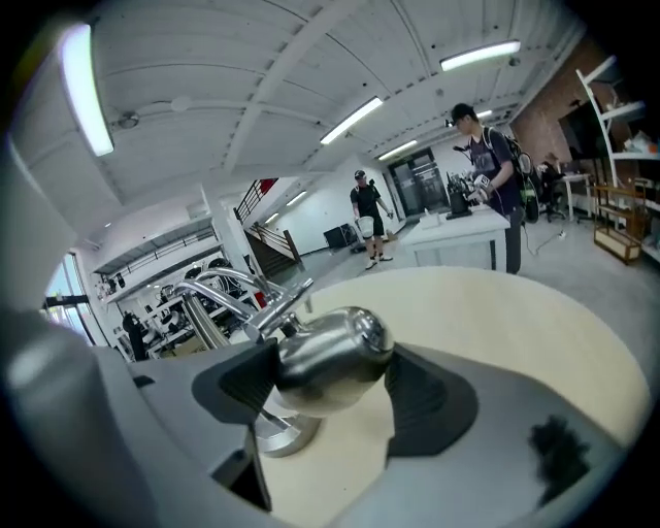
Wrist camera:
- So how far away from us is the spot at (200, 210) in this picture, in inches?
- 238 in
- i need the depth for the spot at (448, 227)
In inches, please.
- 33 in
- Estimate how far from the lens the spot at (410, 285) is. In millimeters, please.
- 466 mm
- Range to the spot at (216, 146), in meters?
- 1.74 m
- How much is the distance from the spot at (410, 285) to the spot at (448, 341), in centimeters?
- 25 cm
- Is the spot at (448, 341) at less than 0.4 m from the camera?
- Yes
